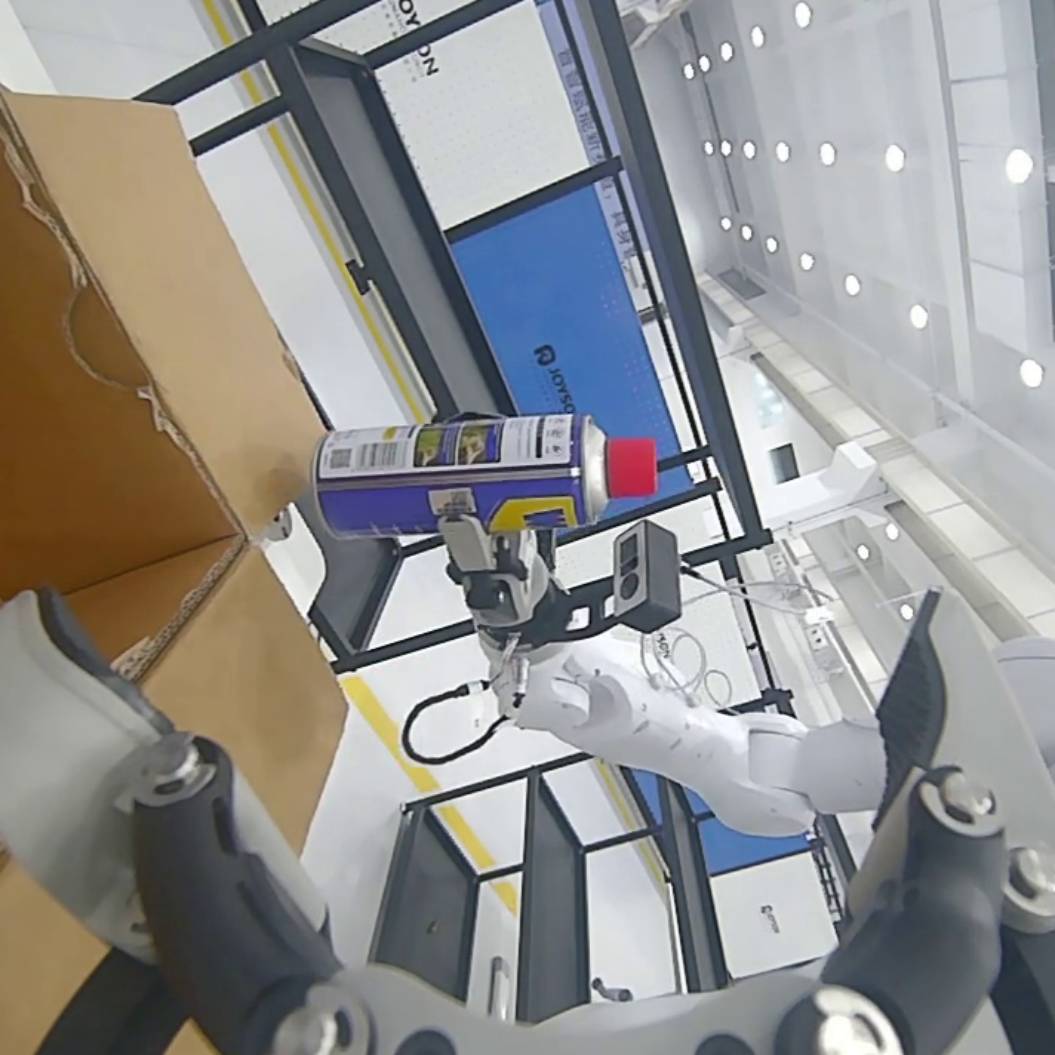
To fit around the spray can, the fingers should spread 62 mm.
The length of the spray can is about 201 mm.
